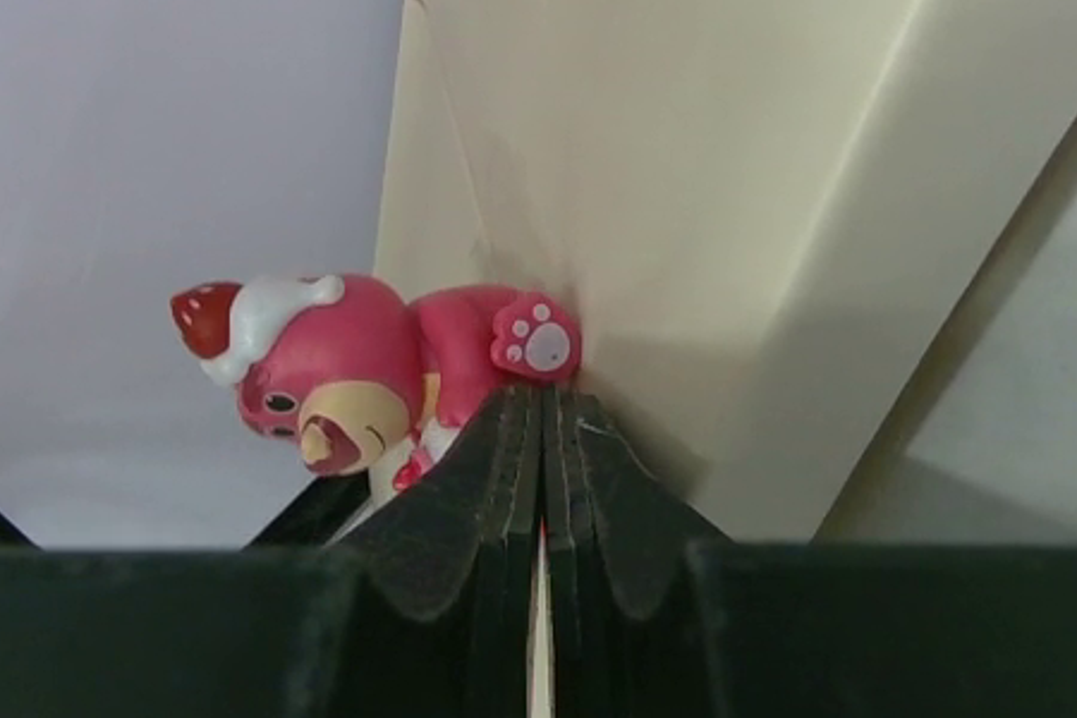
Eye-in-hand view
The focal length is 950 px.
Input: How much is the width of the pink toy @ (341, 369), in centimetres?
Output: Roughly 3.1 cm.
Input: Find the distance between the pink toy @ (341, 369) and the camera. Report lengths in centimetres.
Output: Roughly 15.2 cm.
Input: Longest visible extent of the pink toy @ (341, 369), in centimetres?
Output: Roughly 6.1 cm.
